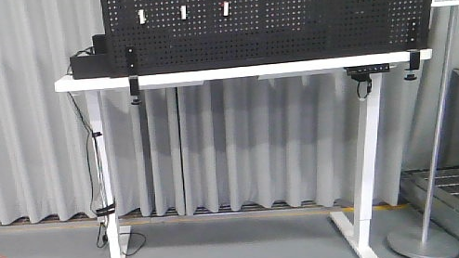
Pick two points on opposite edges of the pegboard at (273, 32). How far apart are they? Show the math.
Actual span ≈ 97.2 cm
Edge pixels: (106, 32), (427, 32)
Span in pixels = 427 - 106 = 321 px
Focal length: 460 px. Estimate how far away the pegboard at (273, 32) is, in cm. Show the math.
Depth = focal length · actual span / span in pixels = 460 · 97.2 / 321 = 139.3 cm
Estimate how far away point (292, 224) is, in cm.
221.7
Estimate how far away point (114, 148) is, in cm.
226.4
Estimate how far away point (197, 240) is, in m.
2.140
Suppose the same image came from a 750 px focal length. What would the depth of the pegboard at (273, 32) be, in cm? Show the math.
Depth = focal length · actual span / span in pixels = 750 · 97.2 / 321 = 227.1 cm
